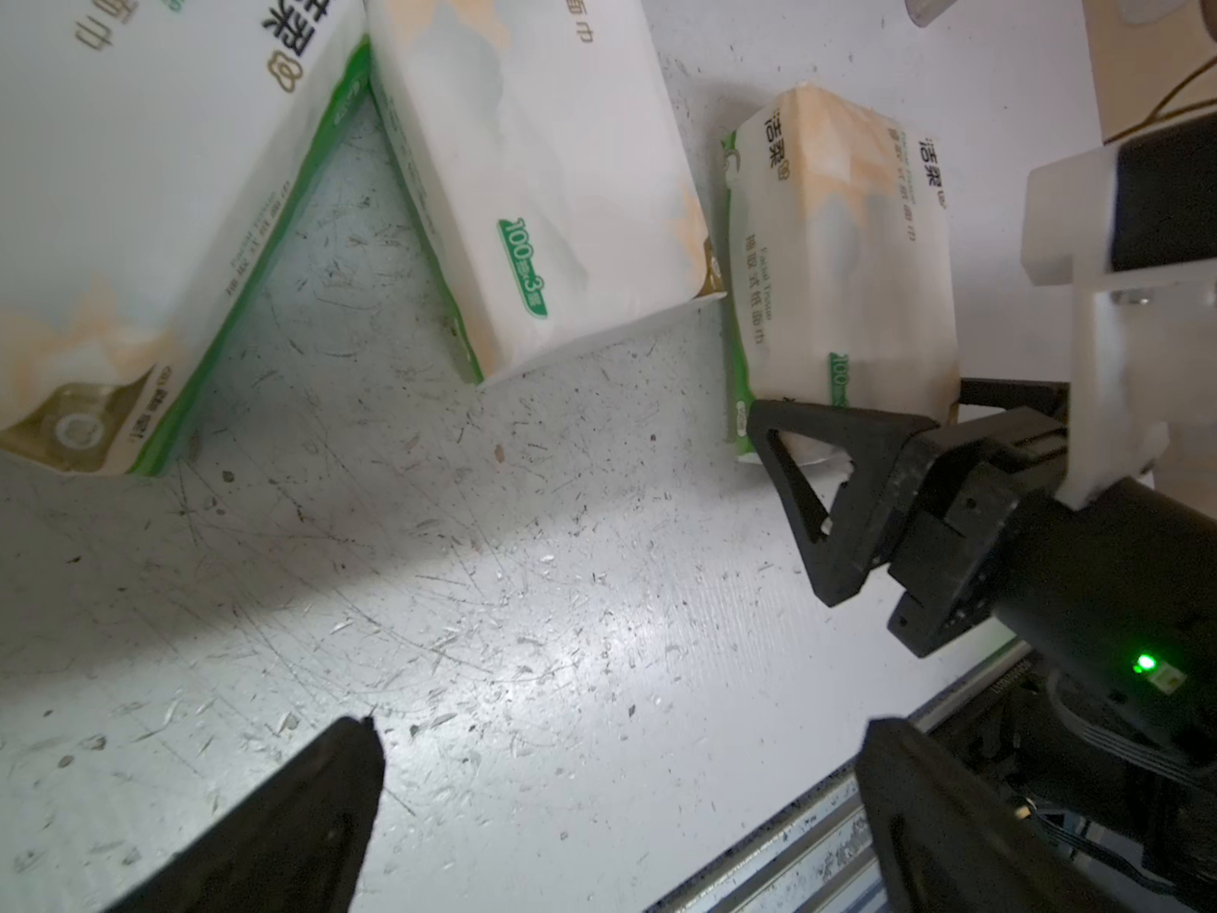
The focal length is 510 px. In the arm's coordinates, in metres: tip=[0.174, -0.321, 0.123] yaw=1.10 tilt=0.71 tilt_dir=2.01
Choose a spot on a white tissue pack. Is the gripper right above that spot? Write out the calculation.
White tissue pack: at (520, 90)
Spot straight below the gripper: (487, 619)
Gap right in the image ≈ -0.007 m, ignoring height (the point only appears right of the landing spot because of the viewpoint)
Gap up in the image ≈ 0.152 m
Image right, in the arm's axes = (cos(yaw), sin(yaw)) = (cos(1.10), sin(1.10)) = (0.454, 0.891)
Image up, in the arm's axes = (-sin(yaw), cos(yaw)) = (-0.891, 0.454)
Move = gap right × image right + gap up × image up = -0.007 × (0.454, 0.891) + 0.152 × (-0.891, 0.454) = (-0.139, 0.063) m
Target = tip + move = (0.174, -0.321) + (-0.139, 0.063) = (0.035, -0.258) m
Length of the move = √((-0.139)² + 0.063²) = 0.153 m
Lined up (within 0.02 m)? 0.153 ≥ 0.02, so no
